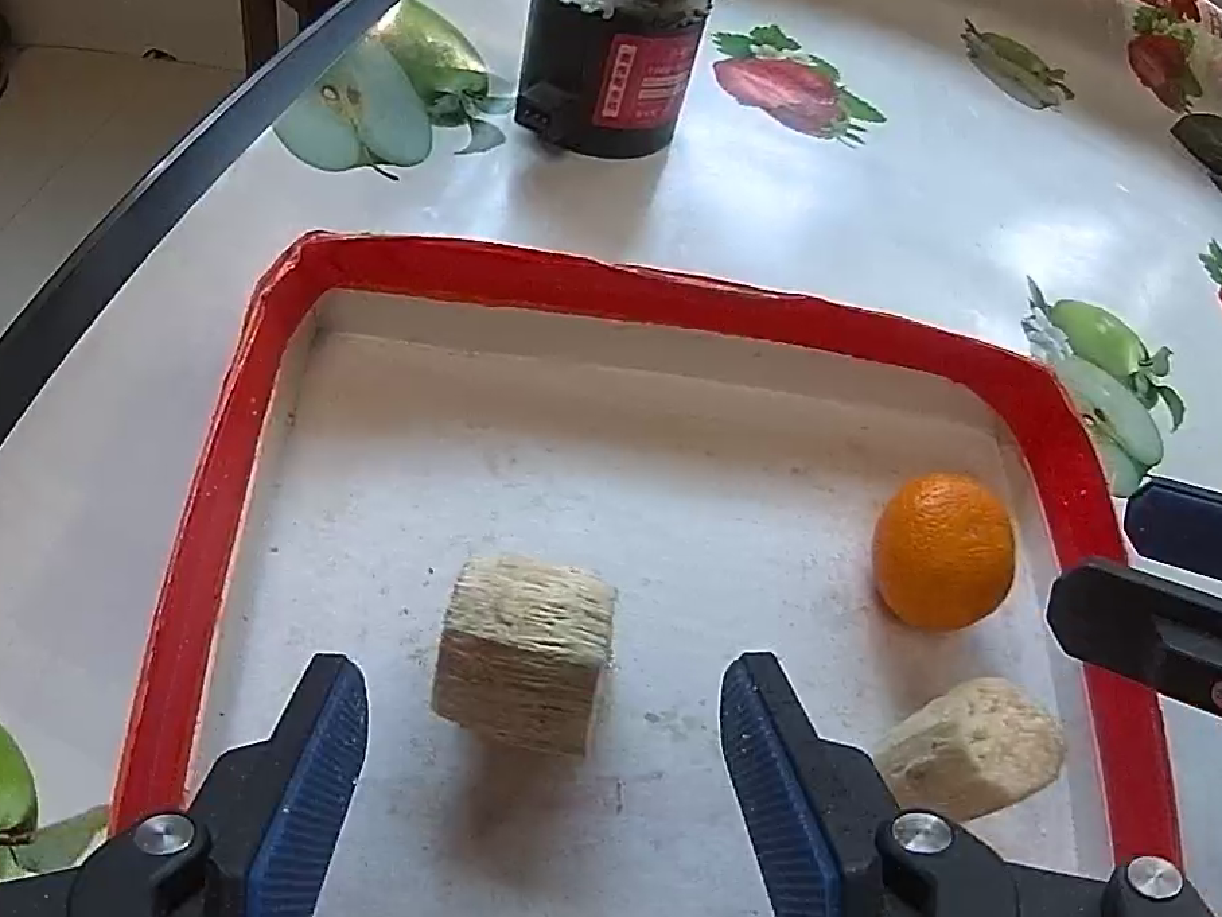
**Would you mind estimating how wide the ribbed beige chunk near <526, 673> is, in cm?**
approximately 2.7 cm

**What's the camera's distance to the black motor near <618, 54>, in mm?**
approximately 231 mm

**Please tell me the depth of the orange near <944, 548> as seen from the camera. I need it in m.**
approximately 0.160 m

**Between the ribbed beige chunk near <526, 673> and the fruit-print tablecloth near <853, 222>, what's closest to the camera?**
the ribbed beige chunk

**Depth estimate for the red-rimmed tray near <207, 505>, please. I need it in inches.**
approximately 5.6 in

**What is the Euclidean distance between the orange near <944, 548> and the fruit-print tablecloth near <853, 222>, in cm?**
approximately 14.8 cm

